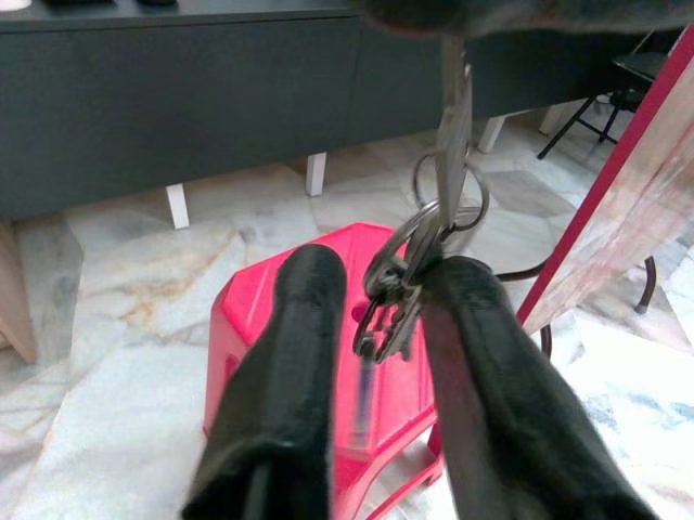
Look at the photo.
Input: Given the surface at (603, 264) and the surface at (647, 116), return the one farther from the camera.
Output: The surface at (603, 264), I'd say.
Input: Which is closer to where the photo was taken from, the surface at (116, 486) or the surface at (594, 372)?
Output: Pretty sure it's the surface at (116, 486).
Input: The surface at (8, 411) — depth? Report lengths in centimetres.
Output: Maybe 82.3 cm.
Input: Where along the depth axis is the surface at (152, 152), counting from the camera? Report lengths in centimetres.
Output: About 89.7 cm.
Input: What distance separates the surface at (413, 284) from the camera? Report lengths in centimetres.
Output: It's 10.6 cm away.
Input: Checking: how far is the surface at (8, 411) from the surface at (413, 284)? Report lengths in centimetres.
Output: It's about 101.3 cm.
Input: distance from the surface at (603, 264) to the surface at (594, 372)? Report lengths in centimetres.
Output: About 43.0 cm apart.
